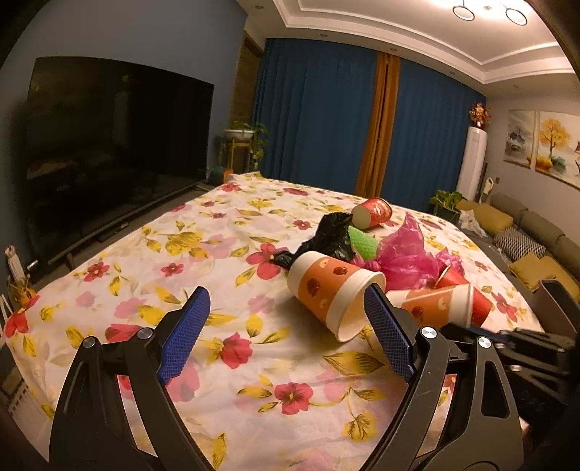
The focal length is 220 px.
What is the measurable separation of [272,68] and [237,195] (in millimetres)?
3030

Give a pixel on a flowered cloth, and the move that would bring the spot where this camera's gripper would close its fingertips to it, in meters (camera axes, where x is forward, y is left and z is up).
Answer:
[225, 253], offset (0.169, 0.088, 0.002)

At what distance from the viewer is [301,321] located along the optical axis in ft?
0.68

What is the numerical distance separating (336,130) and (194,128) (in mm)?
2051

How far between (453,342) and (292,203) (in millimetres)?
500

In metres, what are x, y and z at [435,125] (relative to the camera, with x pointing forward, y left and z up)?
(2.411, -2.136, 1.520)

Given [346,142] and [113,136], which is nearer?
[113,136]

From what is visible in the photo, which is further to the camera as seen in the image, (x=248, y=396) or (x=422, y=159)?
(x=422, y=159)

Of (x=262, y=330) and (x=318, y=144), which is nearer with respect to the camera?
(x=262, y=330)

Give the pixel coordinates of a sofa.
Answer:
(525,232)

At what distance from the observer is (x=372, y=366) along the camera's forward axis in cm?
15.9

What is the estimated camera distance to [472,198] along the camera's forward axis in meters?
2.38

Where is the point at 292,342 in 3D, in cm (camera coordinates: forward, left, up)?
(18.1, -0.4, -10.1)

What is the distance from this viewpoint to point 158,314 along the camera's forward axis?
0.18m

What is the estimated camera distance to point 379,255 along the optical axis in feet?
0.86

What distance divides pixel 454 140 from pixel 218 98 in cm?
321.7

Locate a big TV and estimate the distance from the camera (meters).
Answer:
(108, 144), 0.710 meters

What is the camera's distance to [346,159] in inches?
114.28

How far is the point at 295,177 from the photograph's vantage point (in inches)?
122.97

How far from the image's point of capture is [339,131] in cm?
277.7
